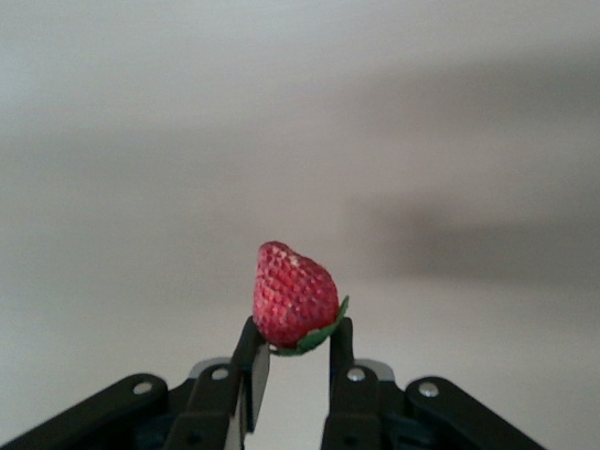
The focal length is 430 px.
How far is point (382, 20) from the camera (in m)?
0.198
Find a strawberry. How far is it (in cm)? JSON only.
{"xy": [298, 312], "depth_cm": 13.8}
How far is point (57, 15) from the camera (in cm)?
23.4
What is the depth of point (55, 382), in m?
0.349
